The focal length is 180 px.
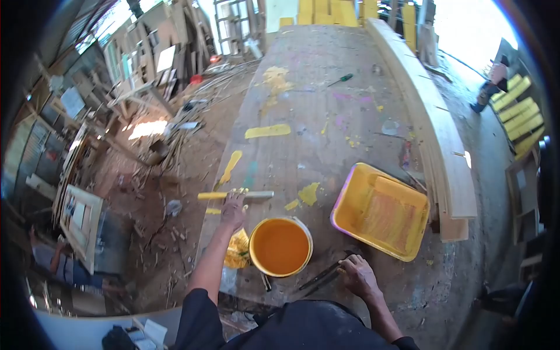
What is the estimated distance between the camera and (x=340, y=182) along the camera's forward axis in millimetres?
716

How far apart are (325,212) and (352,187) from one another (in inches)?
5.86

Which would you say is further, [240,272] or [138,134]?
[138,134]

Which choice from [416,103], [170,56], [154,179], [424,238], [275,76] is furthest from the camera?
[170,56]

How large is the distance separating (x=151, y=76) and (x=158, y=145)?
1.97 m

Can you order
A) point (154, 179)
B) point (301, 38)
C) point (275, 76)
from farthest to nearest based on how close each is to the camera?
1. point (154, 179)
2. point (301, 38)
3. point (275, 76)

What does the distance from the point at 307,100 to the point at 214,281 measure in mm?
957

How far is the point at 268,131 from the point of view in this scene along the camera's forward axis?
866 mm

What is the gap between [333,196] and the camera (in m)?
0.70

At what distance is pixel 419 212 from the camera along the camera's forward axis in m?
0.55

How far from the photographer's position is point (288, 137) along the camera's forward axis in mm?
835

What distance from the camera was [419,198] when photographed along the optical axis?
1.807 feet

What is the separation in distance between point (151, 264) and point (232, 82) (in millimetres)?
2615

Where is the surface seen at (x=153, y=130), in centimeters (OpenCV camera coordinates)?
(-202.4, -84.2, 231.5)

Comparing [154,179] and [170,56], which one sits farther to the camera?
[170,56]

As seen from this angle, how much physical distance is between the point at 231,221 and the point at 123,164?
9.985 ft

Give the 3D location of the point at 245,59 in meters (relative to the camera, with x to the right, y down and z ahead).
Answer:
(-0.558, -2.121, 2.529)

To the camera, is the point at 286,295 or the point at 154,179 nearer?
the point at 286,295

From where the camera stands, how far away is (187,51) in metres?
2.33

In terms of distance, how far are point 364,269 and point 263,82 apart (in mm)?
1145

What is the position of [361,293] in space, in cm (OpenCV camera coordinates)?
(22.5, 30.1, 37.7)

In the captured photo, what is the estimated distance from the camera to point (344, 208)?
2.191 feet

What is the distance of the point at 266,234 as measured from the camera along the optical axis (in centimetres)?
60.6
